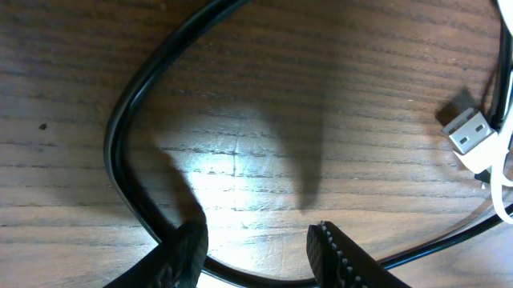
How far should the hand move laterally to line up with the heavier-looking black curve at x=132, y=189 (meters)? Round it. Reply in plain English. To line the gripper up with the heavier-looking black curve at x=132, y=189, it needs to move 0.04 meters to the left.
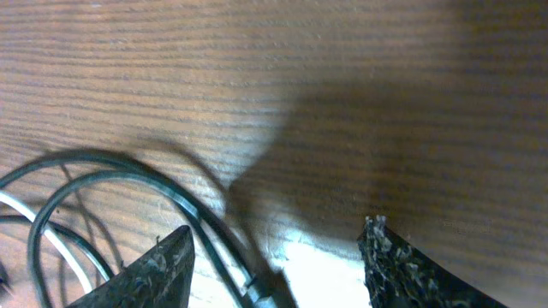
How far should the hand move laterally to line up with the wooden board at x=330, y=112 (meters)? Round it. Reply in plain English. To line the gripper up with the wooden board at x=330, y=112, it needs to move 0.02 meters to the right.
